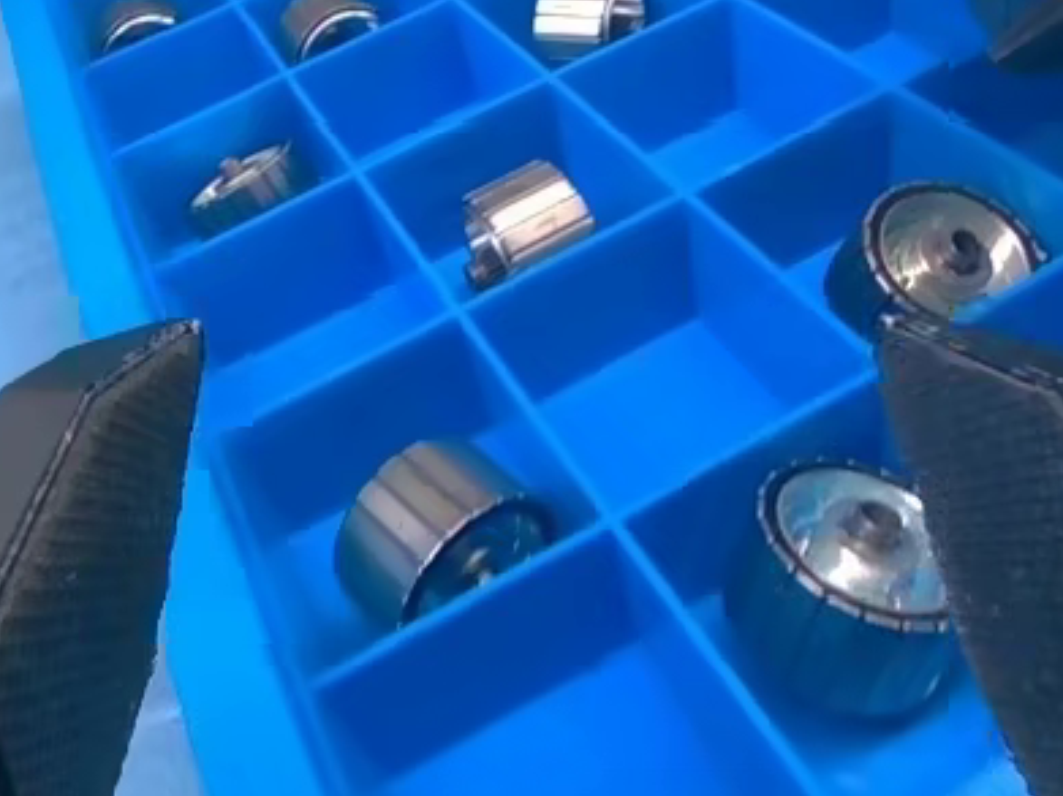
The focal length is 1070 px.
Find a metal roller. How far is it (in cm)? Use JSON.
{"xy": [441, 522], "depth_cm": 17.5}
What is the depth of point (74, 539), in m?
0.07
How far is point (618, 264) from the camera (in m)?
0.21
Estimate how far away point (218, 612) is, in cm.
14.8
